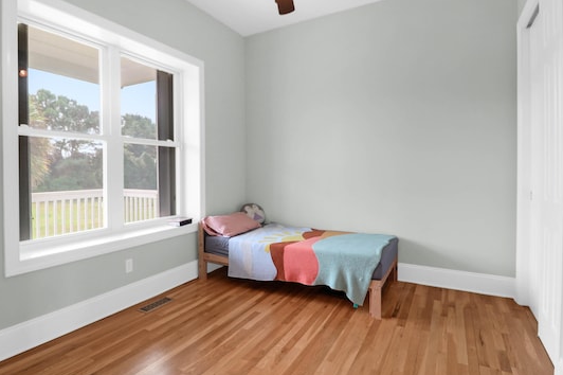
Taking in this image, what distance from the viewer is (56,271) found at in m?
2.21

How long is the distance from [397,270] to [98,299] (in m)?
2.73

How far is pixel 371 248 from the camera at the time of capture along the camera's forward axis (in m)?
2.83

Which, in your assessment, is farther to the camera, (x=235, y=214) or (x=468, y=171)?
(x=235, y=214)

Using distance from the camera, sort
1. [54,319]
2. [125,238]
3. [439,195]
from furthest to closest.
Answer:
[439,195], [125,238], [54,319]

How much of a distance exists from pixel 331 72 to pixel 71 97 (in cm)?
259

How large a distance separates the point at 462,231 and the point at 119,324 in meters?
3.05

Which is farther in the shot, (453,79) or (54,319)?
(453,79)

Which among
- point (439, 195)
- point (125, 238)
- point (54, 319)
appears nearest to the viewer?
point (54, 319)

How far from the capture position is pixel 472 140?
3082mm

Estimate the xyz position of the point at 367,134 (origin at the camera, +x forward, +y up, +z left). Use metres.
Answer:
(3.52, 0.58, -0.91)

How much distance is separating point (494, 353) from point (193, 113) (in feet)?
10.5

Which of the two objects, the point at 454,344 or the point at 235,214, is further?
the point at 235,214

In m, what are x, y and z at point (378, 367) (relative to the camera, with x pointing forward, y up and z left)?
(1.98, -1.04, -0.56)

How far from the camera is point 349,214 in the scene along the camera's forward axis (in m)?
3.65

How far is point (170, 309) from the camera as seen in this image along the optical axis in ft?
8.88

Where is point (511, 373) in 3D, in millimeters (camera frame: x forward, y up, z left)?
(1940, -1029, -1274)

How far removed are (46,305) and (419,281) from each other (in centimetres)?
316

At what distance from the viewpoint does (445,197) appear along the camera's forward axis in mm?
3214

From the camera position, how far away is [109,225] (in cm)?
280

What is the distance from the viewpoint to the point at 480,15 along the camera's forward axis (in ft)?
9.83

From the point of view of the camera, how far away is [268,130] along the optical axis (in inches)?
161

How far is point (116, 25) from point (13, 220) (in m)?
1.65
